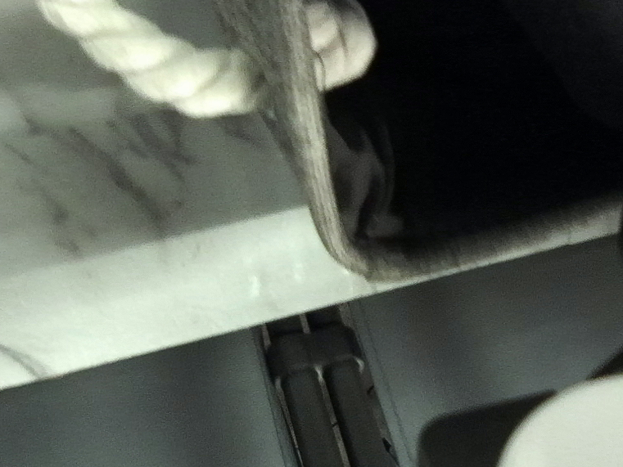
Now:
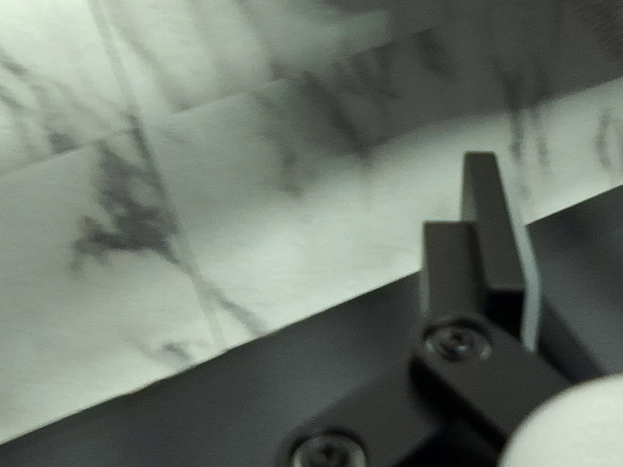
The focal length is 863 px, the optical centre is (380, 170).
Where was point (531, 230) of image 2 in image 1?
[376, 300]
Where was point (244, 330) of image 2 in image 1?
[23, 372]
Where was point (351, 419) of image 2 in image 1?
on the gripper
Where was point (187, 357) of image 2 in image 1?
out of view
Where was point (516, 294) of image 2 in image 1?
on the gripper
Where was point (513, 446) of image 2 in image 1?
on the gripper
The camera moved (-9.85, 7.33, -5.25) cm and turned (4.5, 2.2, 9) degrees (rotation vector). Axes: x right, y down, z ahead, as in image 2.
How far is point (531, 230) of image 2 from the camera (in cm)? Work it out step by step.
In image 1: (376, 300)
Lens distortion: small
With the camera's turn undone = (376, 300) rotated by (-4.5, -2.2, -9) degrees = (369, 372)
Disparity in x = 369 - 531 = -162 px
Pixels from centre = 369 - 380 = -11 px
Depth = (focal length * move right - pixels from centre * move ahead) / disparity = (863 * (-9.85) - (-11) * (-5.25)) / (-162) = (-8500.55 - 57.75) / (-162) = -8558.3 / (-162) = 52.8 cm
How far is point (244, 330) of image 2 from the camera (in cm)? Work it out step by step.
In image 1: (23, 372)
Lens distortion: small
With the camera's turn undone = (23, 372) rotated by (-4.5, -2.2, -9) degrees = (17, 508)
Disparity in x = 17 - 244 = -227 px
Pixels from centre = 17 - 380 = -363 px
Depth = (focal length * move right - pixels from centre * move ahead) / disparity = (863 * (-9.85) - (-363) * (-5.25)) / (-227) = (-8500.55 - 1905.75) / (-227) = -10406.3 / (-227) = 45.8 cm
